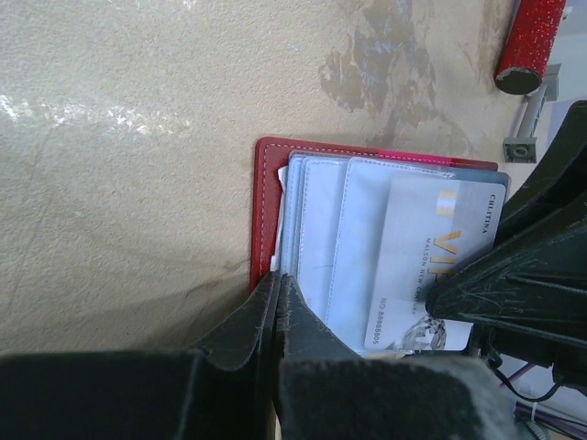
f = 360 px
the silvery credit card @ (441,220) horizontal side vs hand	Right
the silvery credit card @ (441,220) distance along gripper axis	24 millimetres
